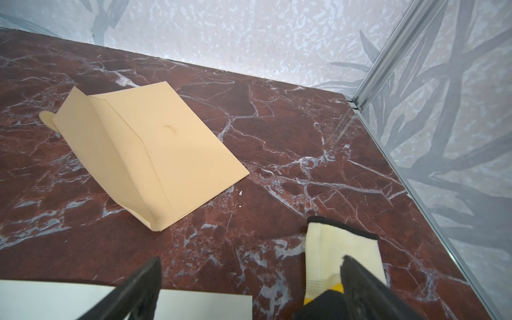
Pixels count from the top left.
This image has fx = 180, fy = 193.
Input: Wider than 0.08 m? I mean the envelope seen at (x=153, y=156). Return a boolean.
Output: True
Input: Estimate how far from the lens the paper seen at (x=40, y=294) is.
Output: Measured from the camera, the paper seen at (x=40, y=294) is 0.122 m away.
